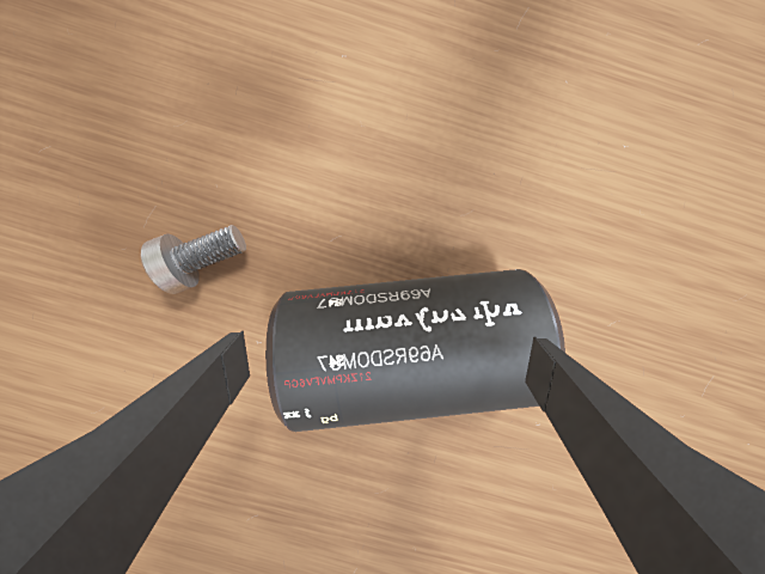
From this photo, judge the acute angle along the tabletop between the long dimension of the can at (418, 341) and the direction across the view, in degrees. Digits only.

6

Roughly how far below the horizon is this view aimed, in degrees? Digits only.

88

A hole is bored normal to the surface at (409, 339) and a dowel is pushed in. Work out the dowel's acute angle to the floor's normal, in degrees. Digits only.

18

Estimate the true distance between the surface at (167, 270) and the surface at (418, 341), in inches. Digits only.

5

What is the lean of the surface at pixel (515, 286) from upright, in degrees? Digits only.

37

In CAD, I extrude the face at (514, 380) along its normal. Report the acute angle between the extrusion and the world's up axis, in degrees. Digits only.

20

